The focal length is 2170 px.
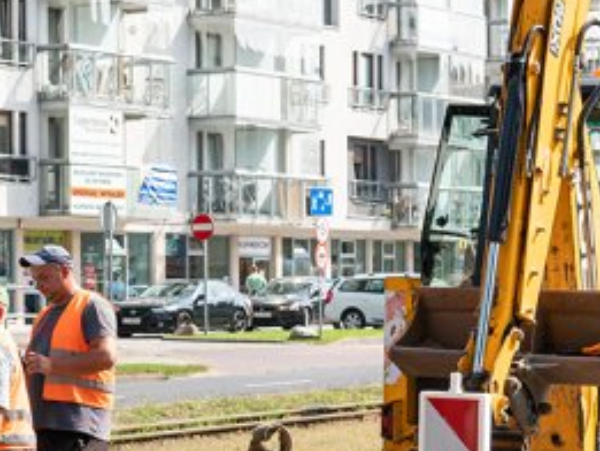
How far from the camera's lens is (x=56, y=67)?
195 ft

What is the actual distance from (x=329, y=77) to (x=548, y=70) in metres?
60.6

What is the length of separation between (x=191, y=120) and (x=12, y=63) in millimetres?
9044

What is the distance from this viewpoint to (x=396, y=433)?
14.0 m

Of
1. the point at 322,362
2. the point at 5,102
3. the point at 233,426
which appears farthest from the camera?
the point at 5,102

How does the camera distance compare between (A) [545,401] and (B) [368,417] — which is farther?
(B) [368,417]

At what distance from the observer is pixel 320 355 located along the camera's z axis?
44.1 metres

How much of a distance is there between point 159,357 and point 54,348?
104 feet

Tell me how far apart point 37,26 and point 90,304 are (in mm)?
48770

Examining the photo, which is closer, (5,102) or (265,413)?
(265,413)

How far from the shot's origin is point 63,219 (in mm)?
59274

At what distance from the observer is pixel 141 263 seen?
63.9 m

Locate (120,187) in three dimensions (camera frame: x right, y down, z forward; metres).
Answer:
(-4.99, -1.06, 60.47)

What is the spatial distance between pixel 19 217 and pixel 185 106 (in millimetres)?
9331

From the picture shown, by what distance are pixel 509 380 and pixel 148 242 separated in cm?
5197

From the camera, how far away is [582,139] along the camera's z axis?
13.3m

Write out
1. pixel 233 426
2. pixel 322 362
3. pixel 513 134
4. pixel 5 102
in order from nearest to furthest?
pixel 513 134 < pixel 233 426 < pixel 322 362 < pixel 5 102

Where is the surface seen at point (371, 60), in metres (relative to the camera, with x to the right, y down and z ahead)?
(2.46, -5.70, 76.12)

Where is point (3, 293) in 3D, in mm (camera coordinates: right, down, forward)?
(-1404, 320, 10240)

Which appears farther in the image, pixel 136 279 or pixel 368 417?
pixel 136 279

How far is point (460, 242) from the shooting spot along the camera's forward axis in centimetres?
1458

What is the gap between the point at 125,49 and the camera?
62.0 metres

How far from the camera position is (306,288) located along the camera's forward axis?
59736 millimetres
